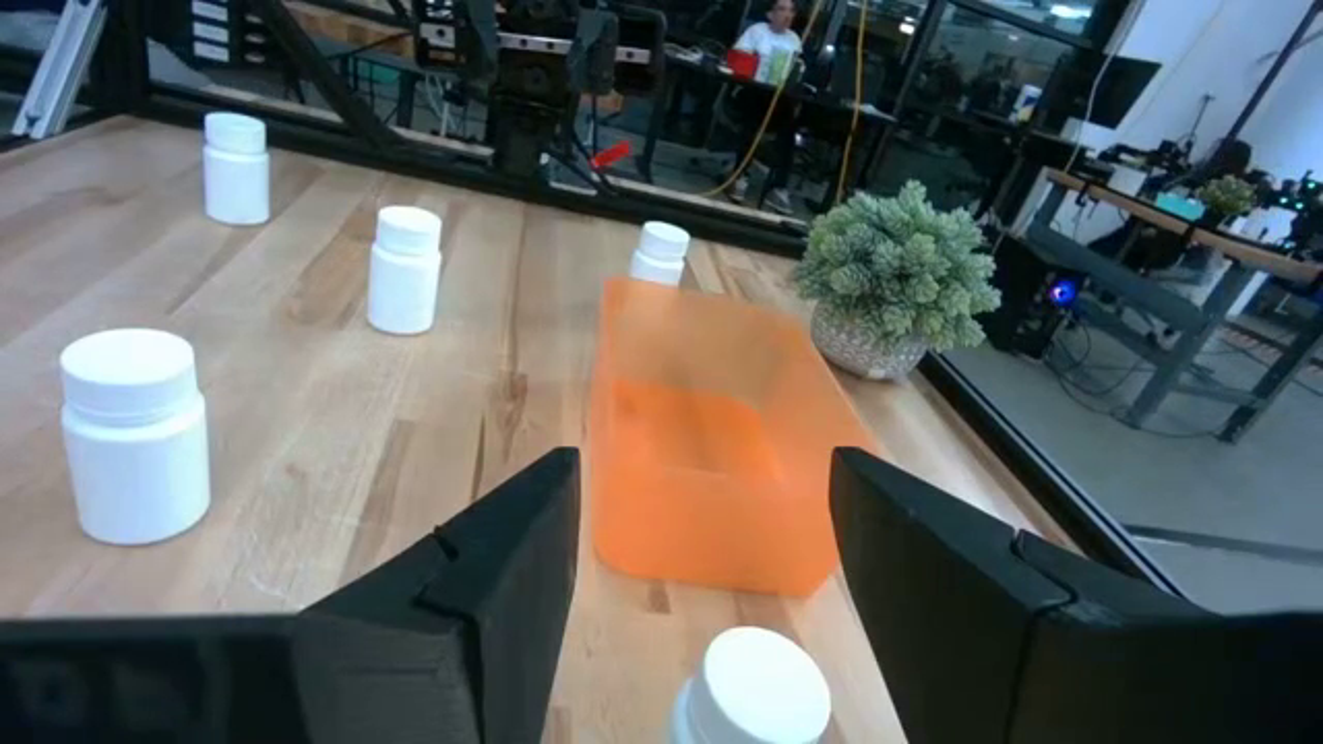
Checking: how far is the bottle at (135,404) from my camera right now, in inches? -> 8.8 in.
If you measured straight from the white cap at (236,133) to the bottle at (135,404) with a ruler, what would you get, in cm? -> 31.7 cm.
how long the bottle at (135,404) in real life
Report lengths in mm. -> 81 mm.
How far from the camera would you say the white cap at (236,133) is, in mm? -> 462 mm.
